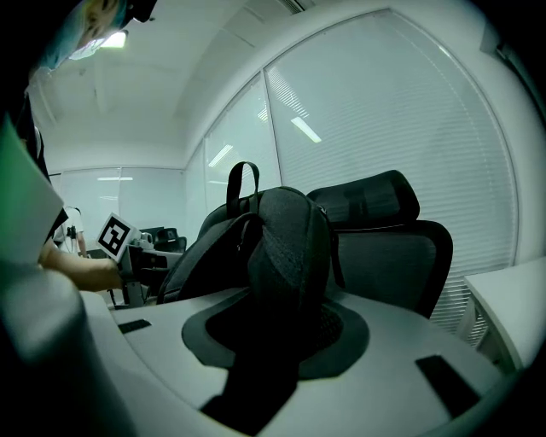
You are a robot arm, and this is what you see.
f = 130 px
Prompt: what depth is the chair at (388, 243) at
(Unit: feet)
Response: 0.9 ft

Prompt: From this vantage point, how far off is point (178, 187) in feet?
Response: 7.6 ft

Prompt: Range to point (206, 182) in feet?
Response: 5.0 ft

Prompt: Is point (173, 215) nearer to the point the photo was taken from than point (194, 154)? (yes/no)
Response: no

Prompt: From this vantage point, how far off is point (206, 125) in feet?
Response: 5.1 ft

